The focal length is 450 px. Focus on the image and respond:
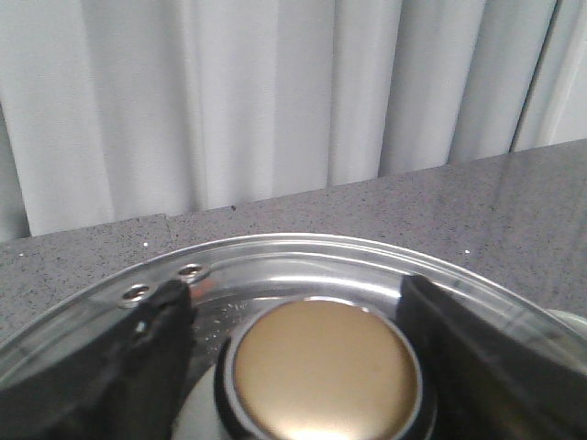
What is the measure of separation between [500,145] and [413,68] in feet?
0.65

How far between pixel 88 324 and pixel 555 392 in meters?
0.17

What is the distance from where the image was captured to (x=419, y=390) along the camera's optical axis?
0.09 m

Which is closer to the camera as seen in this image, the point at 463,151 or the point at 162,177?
the point at 162,177

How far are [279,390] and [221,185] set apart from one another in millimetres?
441

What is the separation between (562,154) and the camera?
0.66 m

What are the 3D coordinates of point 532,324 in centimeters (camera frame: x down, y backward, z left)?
(5.2, -19.2, -10.0)

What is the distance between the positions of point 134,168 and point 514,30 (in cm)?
49.1

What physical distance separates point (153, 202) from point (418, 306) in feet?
1.43

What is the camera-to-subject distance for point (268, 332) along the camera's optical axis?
9.7cm

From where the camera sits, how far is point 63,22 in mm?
371

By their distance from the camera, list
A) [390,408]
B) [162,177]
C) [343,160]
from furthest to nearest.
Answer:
1. [343,160]
2. [162,177]
3. [390,408]

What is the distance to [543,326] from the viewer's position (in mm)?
190

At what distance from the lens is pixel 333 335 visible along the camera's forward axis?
97 millimetres

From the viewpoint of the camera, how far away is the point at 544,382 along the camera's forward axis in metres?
0.07

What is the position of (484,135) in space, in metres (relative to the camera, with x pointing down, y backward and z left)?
(-0.095, -0.653, -0.274)

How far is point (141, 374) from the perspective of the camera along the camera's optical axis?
0.08m

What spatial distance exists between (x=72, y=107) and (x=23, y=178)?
0.296 ft

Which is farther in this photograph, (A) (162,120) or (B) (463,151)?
(B) (463,151)

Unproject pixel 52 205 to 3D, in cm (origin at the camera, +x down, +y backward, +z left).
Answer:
(0.4, -45.7, 24.2)

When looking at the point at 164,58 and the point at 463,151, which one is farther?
the point at 463,151

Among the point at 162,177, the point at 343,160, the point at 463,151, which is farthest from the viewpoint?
the point at 463,151

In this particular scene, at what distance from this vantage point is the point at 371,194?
0.55 meters
